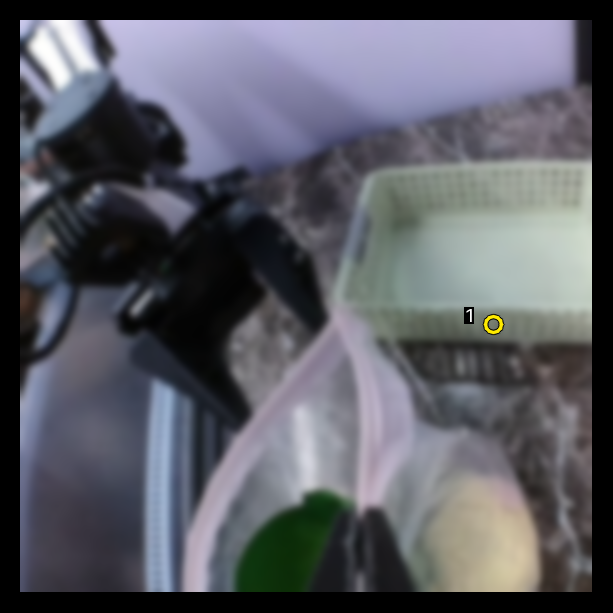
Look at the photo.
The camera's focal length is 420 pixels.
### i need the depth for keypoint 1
15.6 inches from the camera.

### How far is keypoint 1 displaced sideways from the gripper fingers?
My estimate is 5.1 inches to the right.

